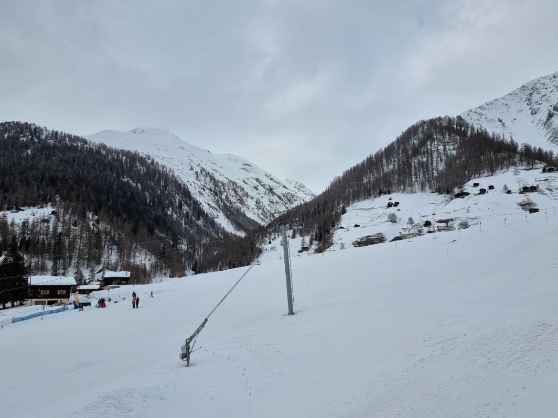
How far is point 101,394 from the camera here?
9.04 m

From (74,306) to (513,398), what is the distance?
156 feet

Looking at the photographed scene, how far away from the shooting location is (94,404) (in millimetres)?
8179

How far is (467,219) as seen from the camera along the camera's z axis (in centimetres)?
7320

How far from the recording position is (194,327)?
72.3 feet

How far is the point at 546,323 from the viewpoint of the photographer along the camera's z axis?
1082 centimetres

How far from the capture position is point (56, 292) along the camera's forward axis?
60218mm

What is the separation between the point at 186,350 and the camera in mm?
12202

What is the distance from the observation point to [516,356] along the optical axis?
28.9 feet

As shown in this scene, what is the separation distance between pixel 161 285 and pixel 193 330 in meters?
39.6

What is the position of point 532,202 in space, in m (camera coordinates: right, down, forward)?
(60.77, -1.50, 76.66)

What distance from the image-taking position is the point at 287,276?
2143 cm

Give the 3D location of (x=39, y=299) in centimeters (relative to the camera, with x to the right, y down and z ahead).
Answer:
(-4276, 1633, 5823)

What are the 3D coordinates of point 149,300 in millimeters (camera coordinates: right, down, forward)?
(-15920, 11268, 39712)

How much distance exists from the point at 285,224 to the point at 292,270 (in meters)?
23.5
